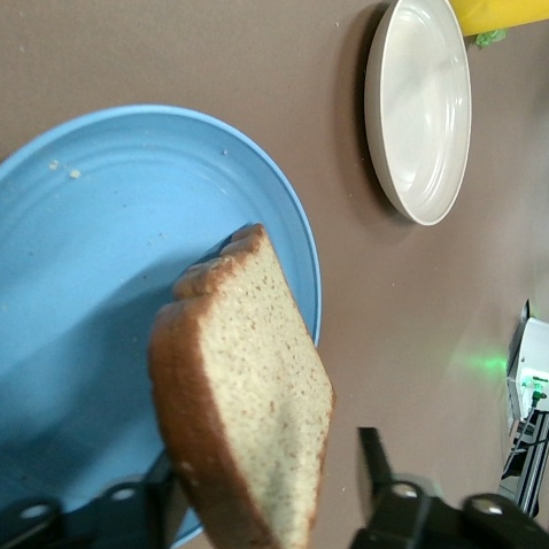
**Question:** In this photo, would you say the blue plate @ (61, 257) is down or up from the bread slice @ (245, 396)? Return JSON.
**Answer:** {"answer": "up"}

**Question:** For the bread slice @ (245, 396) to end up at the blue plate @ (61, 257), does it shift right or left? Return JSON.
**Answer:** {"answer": "left"}

